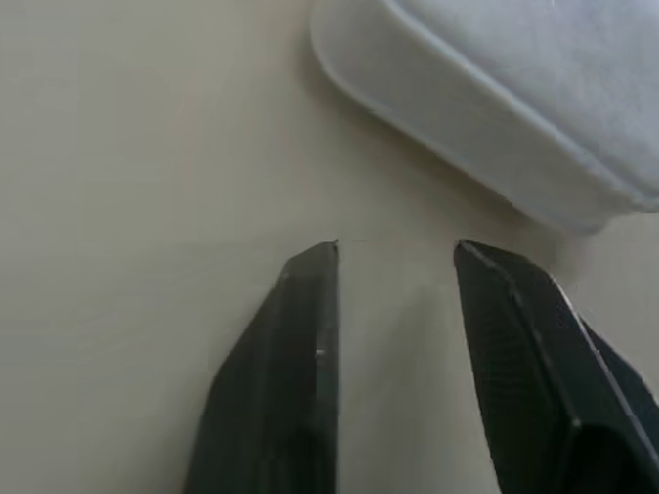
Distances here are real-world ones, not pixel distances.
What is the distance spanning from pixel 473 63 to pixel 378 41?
0.02m

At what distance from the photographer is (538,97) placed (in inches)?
3.71

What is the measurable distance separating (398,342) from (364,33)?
57mm

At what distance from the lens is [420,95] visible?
0.10 m

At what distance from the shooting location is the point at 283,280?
3.33 inches

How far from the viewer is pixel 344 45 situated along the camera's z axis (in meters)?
0.10

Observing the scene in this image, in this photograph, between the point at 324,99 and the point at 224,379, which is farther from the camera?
the point at 324,99

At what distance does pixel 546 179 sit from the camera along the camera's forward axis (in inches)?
4.20

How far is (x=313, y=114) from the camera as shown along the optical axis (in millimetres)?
110

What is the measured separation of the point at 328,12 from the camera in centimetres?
10.1

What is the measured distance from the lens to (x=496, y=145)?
103mm

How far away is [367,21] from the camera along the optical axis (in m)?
0.09

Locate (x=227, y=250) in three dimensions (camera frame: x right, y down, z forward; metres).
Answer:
(-0.018, 0.001, 0.096)

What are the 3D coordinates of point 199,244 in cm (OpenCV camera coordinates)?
(-2.3, 0.0, 9.4)

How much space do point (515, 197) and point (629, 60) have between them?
0.125 ft

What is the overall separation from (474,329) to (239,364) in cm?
3.9

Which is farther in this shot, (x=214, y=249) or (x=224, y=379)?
(x=214, y=249)

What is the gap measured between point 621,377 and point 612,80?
6.8 cm

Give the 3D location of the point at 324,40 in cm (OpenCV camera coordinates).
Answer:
(-0.1, -4.0, 10.2)

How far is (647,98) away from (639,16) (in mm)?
23
